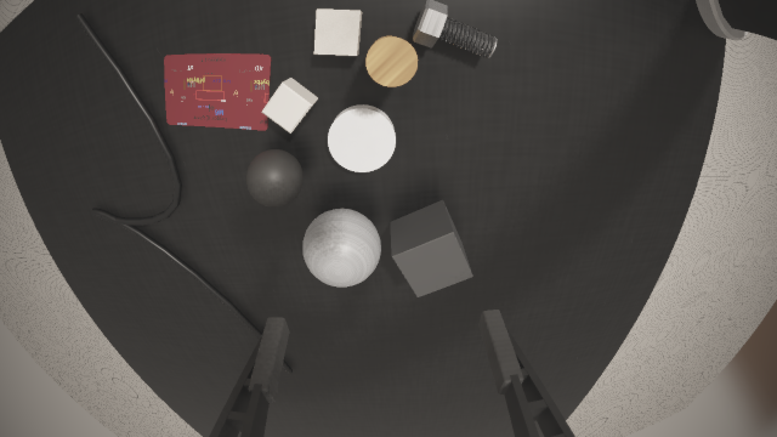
what sideways move puts the gripper in line with the cap at <362, 138>?

Left: 10 millimeters

what sideways move puts the gripper in line with the block at <289, 105>?

Left: 54 millimeters

what sideways move puts the gripper in line with the cylinder at <391, 61>?

Right: 7 millimeters

what sideways move puts the gripper in line with the block at <429, 249>?

Right: 33 millimeters

what sideways move puts the gripper in line with the ball at <341, 248>?

Left: 25 millimeters

what sideways move puts the gripper in line with the card at <217, 90>?

Left: 112 millimeters

Are my fingertips within 98 millimeters of the block at <338, 32>?

No

How far in front of the tool tip does the cap at <362, 138> sit along the approach axis, ignoring sideways offset?

139 millimeters

